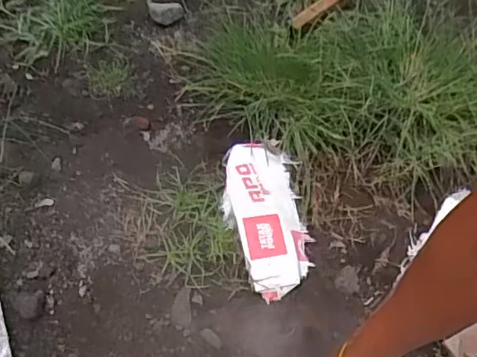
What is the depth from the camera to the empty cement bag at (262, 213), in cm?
123.9
